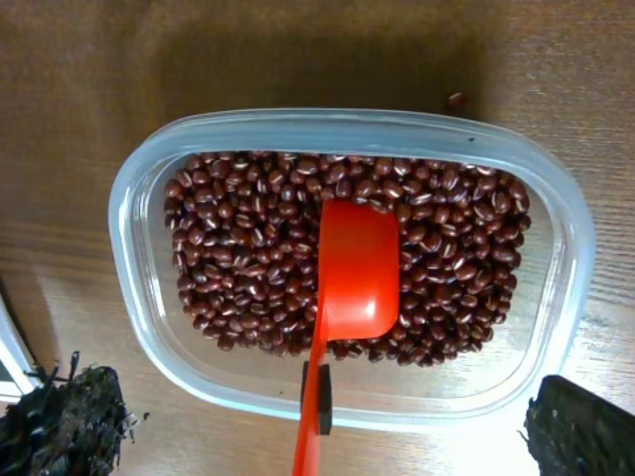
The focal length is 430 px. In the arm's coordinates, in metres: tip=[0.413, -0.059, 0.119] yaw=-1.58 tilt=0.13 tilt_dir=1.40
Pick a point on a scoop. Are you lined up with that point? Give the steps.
Scoop: at (357, 236)
Spot straight below the gripper: (356, 268)
Error right in the image ~ -0.001 m
Error up in the image ~ 0.009 m
Image right, in the arm's axes = (cos(yaw), sin(yaw)) = (cos(-1.58), sin(-1.58)) = (-0.009, -1.000)
Image up, in the arm's axes = (-sin(yaw), cos(yaw)) = (1.000, -0.009)
Move = error right * image right + error up * image up = -0.001 * (-0.009, -1.000) + 0.009 * (1.000, -0.009) = (0.009, 0.001) m
Target = tip + move = (0.413, -0.059) + (0.009, 0.001) = (0.422, -0.058) m
Length of the move = sqrt(0.009**2 + 0.001**2) = 0.009 m
Lined up (within 0.02 m)? 0.009 < 0.02, so yes
